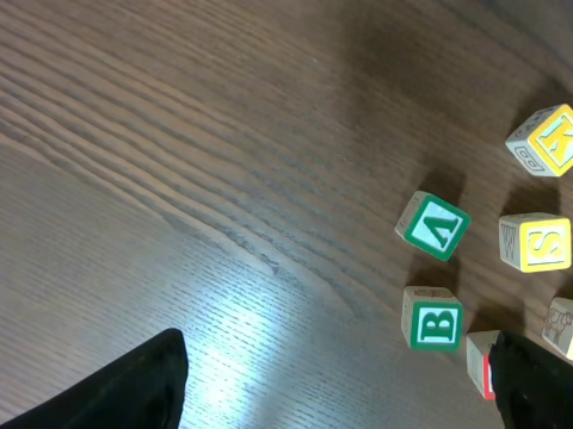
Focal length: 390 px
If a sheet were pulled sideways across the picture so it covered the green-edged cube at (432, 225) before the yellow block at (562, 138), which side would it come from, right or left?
left

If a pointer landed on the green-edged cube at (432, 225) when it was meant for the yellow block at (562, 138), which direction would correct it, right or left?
right

